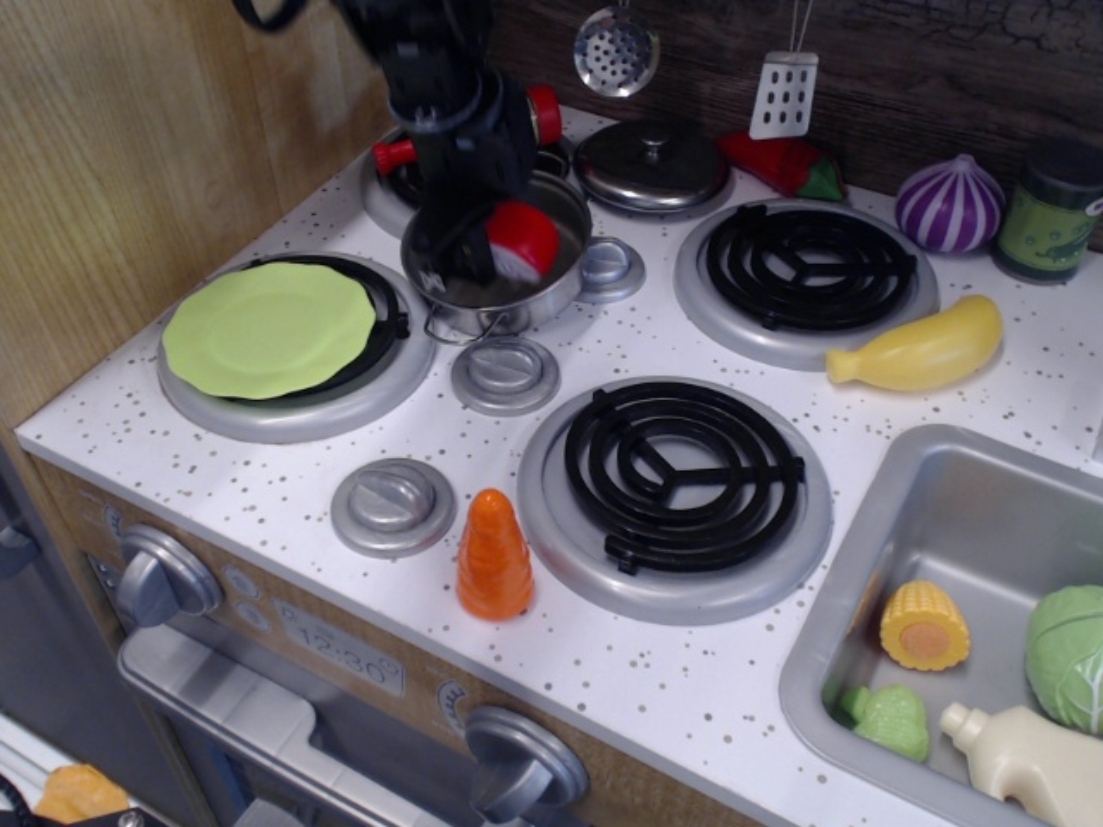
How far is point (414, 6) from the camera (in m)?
0.364
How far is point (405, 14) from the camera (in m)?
0.371
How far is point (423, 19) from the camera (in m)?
0.377
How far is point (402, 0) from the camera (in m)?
0.353
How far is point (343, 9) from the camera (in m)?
0.382
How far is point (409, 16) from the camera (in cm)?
37.3
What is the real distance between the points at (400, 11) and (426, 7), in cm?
1.2
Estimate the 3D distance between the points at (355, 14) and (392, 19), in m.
0.013
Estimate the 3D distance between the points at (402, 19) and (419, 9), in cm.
1.2
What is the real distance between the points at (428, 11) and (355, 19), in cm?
2.7
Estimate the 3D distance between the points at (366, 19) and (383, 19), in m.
0.007
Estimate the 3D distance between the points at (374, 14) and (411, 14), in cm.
1.4
